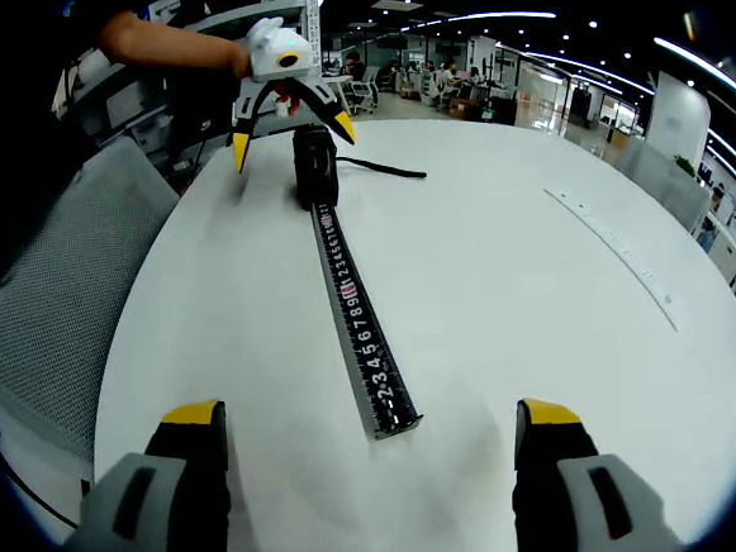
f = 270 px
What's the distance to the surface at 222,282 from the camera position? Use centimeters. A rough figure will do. Approx. 19 cm
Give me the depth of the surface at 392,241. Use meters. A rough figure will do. Approx. 0.22 m
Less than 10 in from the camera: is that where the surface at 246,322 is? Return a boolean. True
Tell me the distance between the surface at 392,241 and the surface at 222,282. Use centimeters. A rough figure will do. Approx. 14 cm
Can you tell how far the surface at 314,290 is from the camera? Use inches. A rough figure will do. Approx. 7 in
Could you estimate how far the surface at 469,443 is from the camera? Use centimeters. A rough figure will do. Approx. 12 cm
